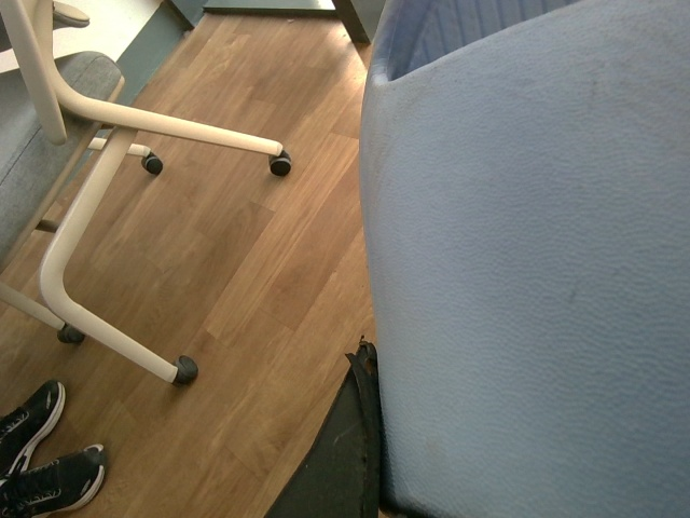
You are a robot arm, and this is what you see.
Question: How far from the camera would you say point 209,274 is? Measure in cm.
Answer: 86.5cm.

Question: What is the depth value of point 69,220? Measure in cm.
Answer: 55.1cm.

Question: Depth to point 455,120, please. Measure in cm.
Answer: 6.5cm.

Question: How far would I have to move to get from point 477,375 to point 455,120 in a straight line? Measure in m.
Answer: 0.038m.

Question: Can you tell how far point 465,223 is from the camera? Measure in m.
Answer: 0.063m.

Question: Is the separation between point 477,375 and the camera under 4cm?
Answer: No.

